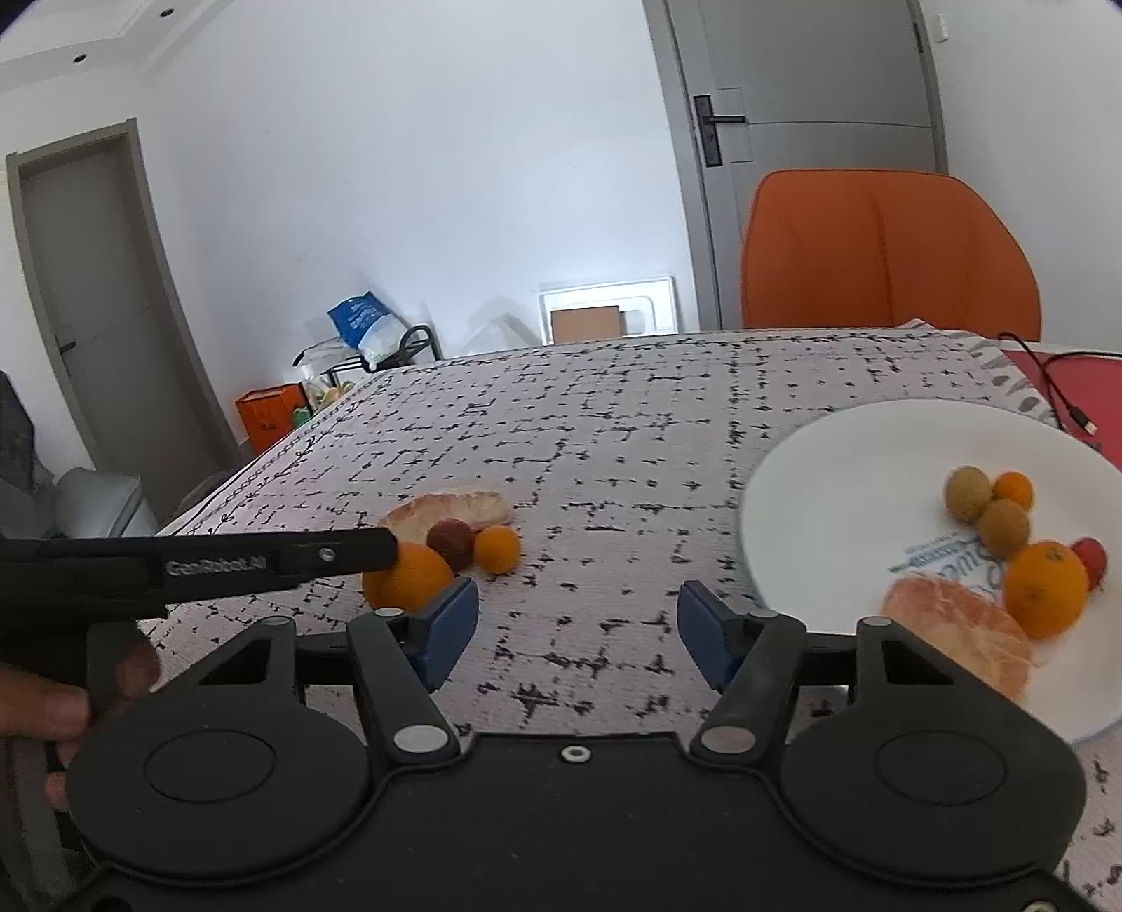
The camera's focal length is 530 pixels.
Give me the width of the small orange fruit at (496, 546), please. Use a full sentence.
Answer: The breadth of the small orange fruit at (496, 546) is about 23 mm.
